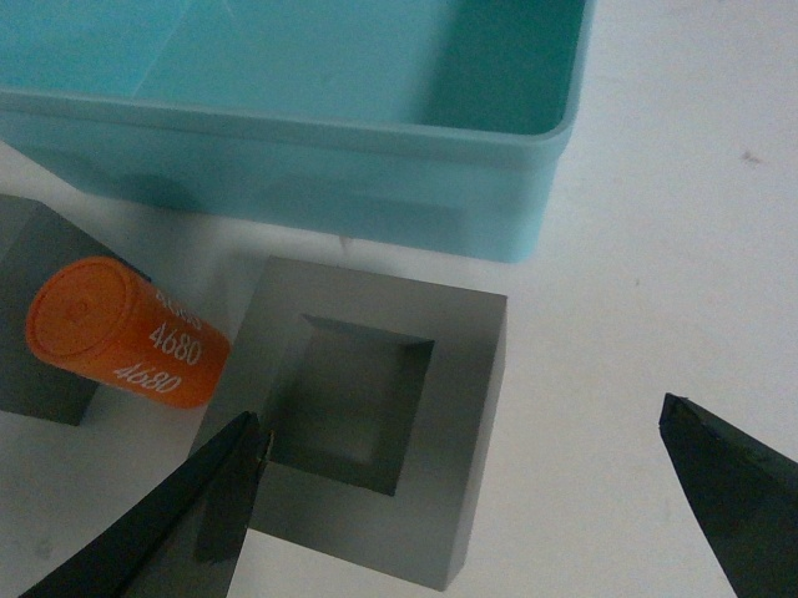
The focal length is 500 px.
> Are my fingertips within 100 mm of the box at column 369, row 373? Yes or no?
Yes
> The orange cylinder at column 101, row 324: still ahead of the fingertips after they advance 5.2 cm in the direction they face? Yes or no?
Yes
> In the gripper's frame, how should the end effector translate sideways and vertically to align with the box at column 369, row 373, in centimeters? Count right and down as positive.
(-1.8, 3.5)
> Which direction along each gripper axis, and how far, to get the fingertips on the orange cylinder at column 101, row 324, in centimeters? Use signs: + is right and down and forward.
(-12.2, 3.1, 8.3)
